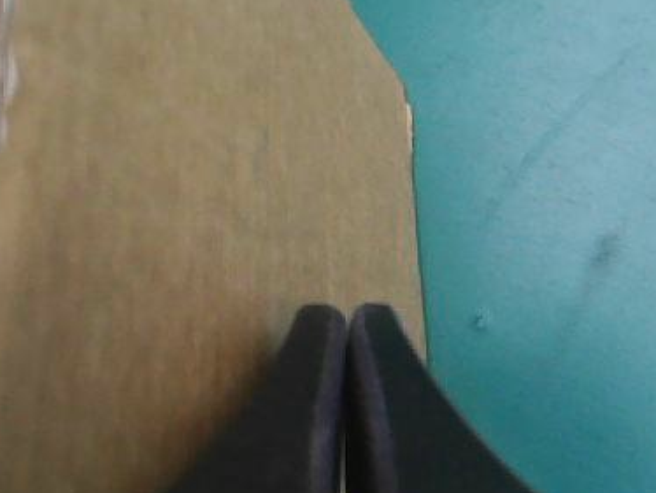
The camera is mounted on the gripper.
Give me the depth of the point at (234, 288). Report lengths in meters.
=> 0.118
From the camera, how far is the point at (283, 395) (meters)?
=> 0.095
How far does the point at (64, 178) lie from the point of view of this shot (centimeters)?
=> 8.5
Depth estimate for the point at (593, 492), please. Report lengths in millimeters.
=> 227
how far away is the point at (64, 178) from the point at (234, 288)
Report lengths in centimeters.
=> 3.8
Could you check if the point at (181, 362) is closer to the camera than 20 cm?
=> yes
